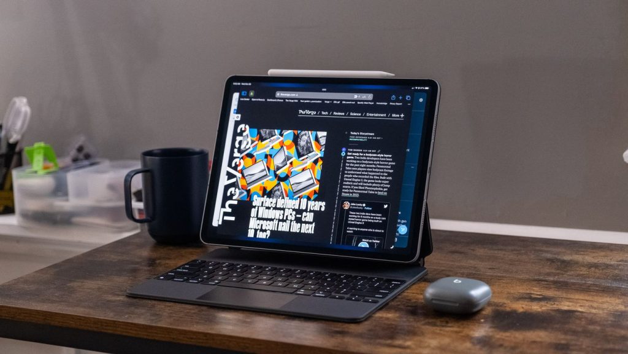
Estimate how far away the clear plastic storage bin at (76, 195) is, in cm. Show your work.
Edges: (13, 192), (124, 195)
Actual size ~ 27.9 cm
Apparent size = sqrt((124 - 13)**2 + (195 - 192)**2) = 111 px
Focal length ~ 680 px
Depth = focal length * actual size / apparent size = 680 * 27.9 / 111 = 170.9 cm
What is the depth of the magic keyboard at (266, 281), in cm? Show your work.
Edges: (173, 269), (393, 292)
Actual size ~ 31.0 cm
Apparent size = sqrt((393 - 173)**2 + (292 - 269)**2) = 221 px
Depth = focal length * actual size / apparent size = 680 * 31.0 / 221 = 95.4 cm
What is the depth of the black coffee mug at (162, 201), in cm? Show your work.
Edges: (166, 147), (166, 244)
Actual size ~ 16.6 cm
Apparent size = 244 - 147 = 97 px
Depth = focal length * actual size / apparent size = 680 * 16.6 / 97 = 116.4 cm
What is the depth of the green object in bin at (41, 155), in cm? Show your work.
Edges: (35, 142), (48, 172)
Actual size ~ 8.4 cm
Apparent size = sqrt((48 - 35)**2 + (172 - 142)**2) = 33 px
Depth = focal length * actual size / apparent size = 680 * 8.4 / 33 = 173.1 cm
